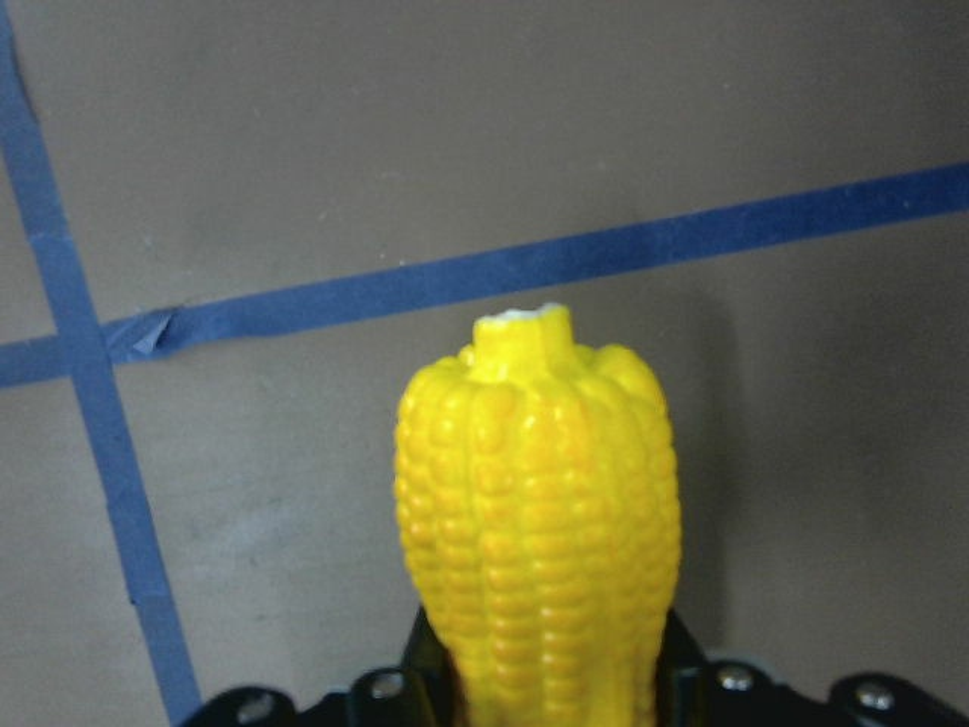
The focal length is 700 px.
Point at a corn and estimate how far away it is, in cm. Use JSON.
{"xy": [536, 462], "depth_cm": 10.5}
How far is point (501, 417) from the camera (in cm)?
10.8
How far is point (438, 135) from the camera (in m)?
0.150
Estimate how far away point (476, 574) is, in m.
0.111
